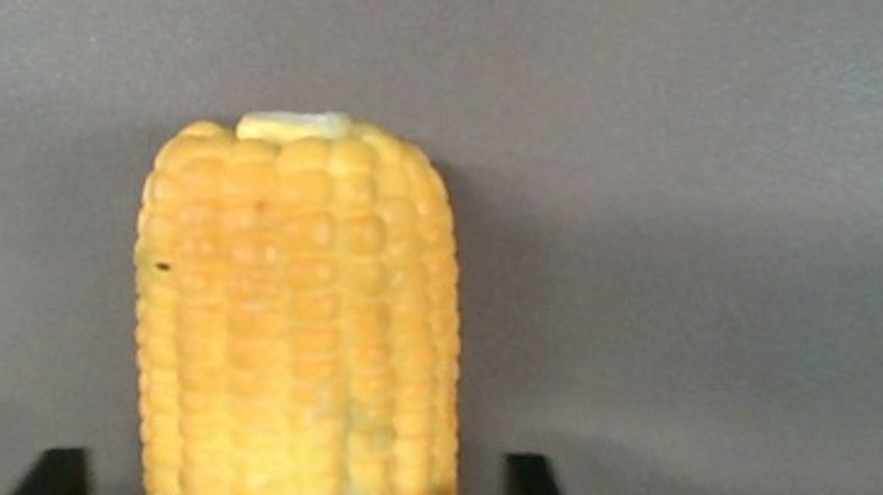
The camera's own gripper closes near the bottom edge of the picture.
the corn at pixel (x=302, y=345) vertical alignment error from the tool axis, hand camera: Up 3.7 centimeters.
